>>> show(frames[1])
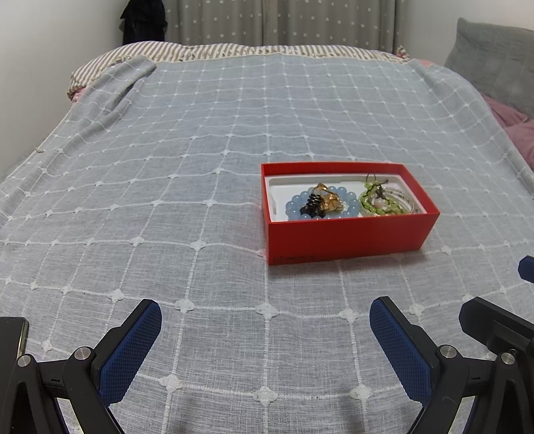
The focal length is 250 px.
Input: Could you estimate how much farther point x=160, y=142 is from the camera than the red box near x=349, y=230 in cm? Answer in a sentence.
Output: Point x=160, y=142 is 23.5 cm farther back.
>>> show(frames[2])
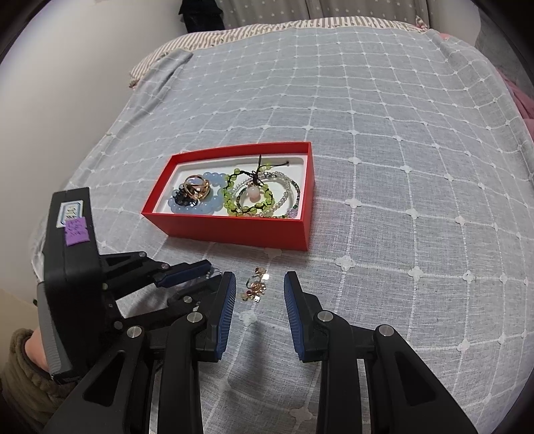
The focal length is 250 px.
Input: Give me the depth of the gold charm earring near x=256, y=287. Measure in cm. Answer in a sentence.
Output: I'd estimate 18.5 cm.
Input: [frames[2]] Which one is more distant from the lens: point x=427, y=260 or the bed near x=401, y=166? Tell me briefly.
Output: The bed near x=401, y=166.
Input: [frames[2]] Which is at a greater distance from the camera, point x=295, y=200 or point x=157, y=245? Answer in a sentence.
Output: It's point x=157, y=245.
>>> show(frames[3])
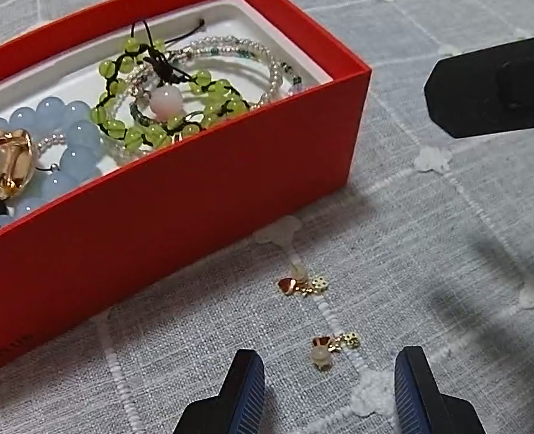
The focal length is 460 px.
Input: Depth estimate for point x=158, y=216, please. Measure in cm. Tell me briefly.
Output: Maybe 13.0 cm.
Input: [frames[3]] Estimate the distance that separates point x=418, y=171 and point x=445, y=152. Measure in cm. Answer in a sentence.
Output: It comes to 1.8 cm.
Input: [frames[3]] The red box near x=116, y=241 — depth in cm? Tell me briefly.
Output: About 12.8 cm.
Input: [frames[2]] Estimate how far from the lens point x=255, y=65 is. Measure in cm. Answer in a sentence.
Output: That's 53.0 cm.
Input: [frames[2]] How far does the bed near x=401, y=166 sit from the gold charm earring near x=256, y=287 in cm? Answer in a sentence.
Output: It's about 22.6 cm.
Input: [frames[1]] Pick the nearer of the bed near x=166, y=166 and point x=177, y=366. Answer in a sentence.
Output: Point x=177, y=366 is closest.
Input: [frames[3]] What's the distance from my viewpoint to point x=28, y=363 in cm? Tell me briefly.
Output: Roughly 13.5 cm.
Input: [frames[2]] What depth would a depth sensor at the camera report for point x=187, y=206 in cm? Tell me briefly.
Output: 20.3 cm, roughly.
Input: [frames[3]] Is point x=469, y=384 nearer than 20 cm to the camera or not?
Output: Yes.
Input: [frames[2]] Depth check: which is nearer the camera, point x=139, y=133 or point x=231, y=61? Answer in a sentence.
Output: Point x=139, y=133 is nearer the lens.
